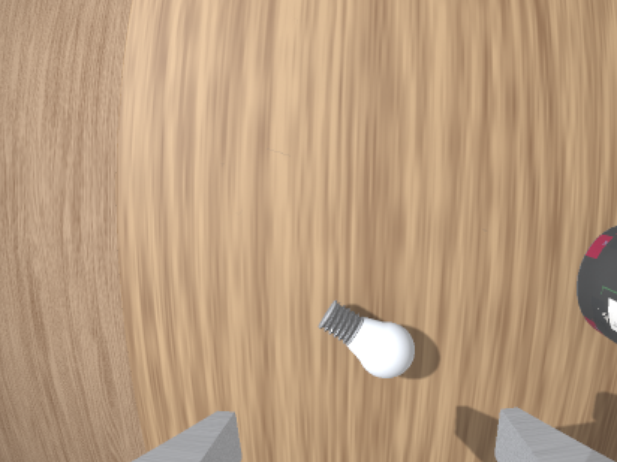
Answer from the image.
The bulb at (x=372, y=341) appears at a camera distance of 7.7 inches.
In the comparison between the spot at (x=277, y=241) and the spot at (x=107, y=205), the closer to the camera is the spot at (x=277, y=241).
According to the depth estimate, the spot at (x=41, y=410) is 52.9 inches from the camera.
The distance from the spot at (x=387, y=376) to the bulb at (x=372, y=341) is 0.8 inches.
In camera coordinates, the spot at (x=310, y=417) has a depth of 9.1 inches.
